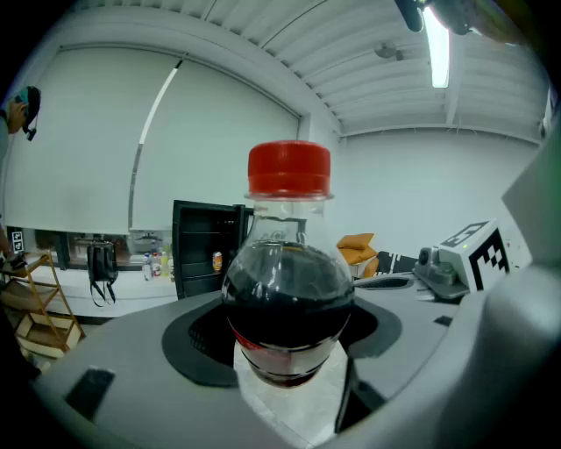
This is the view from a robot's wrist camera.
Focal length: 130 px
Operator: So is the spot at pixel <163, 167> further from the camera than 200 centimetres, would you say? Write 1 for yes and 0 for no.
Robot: 0
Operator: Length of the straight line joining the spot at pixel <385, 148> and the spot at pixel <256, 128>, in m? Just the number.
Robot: 2.055
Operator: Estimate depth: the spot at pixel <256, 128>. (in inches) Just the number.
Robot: 52.0
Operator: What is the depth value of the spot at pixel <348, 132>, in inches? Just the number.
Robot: 78.1
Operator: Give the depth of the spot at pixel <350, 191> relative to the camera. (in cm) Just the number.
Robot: 212.8
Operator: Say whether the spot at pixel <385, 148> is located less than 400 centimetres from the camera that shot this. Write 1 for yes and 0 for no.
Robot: 1
